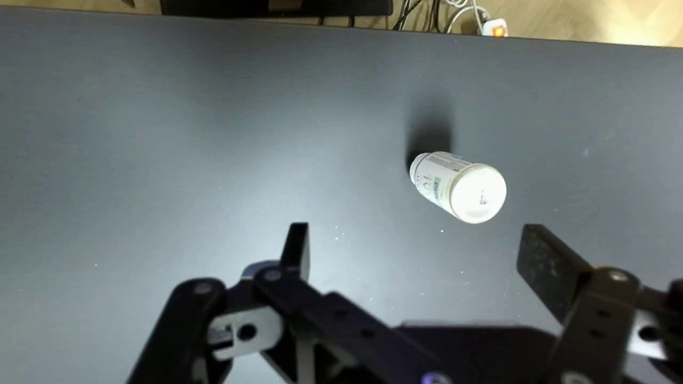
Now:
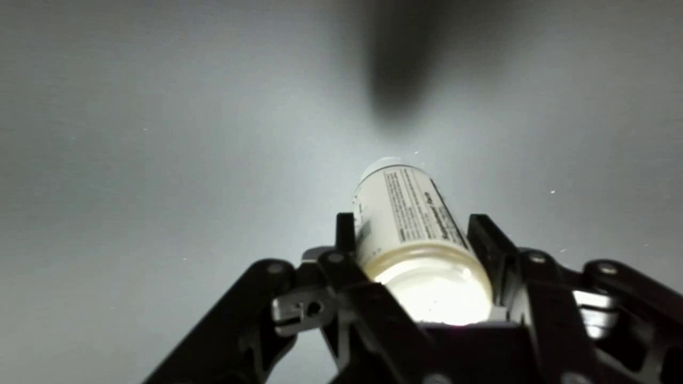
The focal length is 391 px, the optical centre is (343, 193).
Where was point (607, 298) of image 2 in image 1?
moved
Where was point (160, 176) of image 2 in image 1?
[117, 303]
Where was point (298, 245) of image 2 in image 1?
hidden
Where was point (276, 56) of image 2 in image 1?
[207, 181]
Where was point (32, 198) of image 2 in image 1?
out of view
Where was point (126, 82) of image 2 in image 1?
[73, 230]
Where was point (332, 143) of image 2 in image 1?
[269, 237]
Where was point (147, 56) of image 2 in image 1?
[90, 204]
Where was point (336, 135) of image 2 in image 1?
[271, 230]
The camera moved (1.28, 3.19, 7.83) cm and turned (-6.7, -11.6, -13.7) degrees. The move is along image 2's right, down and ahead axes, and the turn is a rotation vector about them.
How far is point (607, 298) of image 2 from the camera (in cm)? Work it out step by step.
Match in image 1: it moved, so can't triangulate
Estimated depth ≈ 11.1 cm
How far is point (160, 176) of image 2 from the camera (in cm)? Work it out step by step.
Match in image 1: (117, 303)
Lens distortion: small
Without the rotation = (117, 303) rotated by (6.7, 11.6, 13.7) degrees = (203, 206)
Shift in x = 203 − 160 = 43 px
Pixels from centre = 203 − 343 = -140 px
Depth = (focal length × move right − pixels from centre × move ahead) / shift = (391 × 1.28 − (-140) × 7.83) / 43 = (500.48 − (-1096.2)) / 43 = 1596.68 / 43 = 37.1 cm
